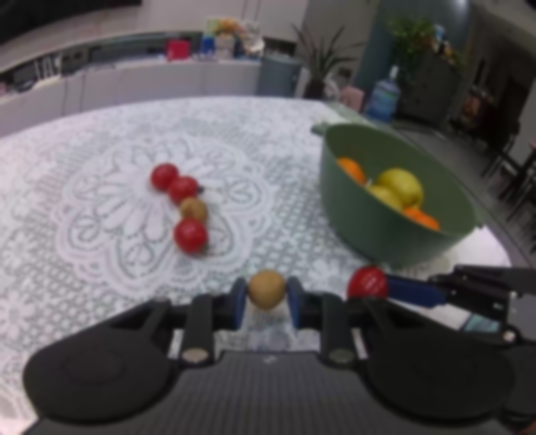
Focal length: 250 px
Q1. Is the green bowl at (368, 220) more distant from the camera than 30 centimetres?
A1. nope

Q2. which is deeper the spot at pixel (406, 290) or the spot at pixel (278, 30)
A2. the spot at pixel (278, 30)

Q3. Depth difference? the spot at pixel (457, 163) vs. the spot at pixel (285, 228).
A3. 175.7 centimetres

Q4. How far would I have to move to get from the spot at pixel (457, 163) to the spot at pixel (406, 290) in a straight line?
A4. 272.8 centimetres

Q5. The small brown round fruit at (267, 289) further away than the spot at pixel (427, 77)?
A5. nope

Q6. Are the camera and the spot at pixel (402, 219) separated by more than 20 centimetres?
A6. nope

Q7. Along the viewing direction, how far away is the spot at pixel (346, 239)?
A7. 23.6 centimetres

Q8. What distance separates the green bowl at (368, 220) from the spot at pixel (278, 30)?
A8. 194.1 centimetres

